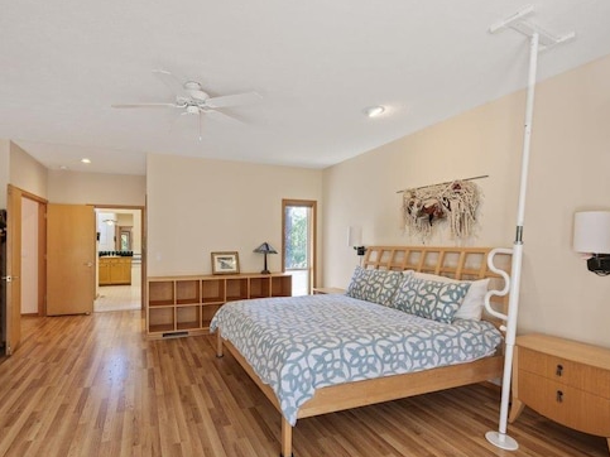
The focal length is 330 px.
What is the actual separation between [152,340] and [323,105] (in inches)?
152

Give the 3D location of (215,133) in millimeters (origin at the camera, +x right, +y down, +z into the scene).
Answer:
(-1115, -1162, 4075)

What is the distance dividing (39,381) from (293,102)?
12.0 feet

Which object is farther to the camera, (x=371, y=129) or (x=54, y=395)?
(x=371, y=129)

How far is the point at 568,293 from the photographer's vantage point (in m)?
2.72

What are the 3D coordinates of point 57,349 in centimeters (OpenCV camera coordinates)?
(-317, 154, 398)

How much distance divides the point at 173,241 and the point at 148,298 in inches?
36.5

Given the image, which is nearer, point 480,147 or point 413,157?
point 480,147

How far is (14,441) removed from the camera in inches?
82.8

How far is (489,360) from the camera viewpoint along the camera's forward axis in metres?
2.96

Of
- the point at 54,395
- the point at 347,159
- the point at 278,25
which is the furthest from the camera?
the point at 347,159

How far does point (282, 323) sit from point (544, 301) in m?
2.19

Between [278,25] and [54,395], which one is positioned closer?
[278,25]

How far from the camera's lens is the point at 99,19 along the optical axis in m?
1.94

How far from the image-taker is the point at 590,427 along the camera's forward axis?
215cm

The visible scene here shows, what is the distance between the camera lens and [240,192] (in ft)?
18.1

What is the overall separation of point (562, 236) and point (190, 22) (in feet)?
10.2

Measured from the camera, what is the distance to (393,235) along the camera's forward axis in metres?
4.51

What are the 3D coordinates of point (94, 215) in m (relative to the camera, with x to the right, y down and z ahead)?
(-3.97, -0.24, 6.00)

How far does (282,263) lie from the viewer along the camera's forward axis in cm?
581

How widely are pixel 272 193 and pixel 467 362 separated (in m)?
3.94

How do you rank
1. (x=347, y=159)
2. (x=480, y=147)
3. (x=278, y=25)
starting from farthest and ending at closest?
(x=347, y=159) > (x=480, y=147) > (x=278, y=25)

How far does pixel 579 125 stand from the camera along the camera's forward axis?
2739mm
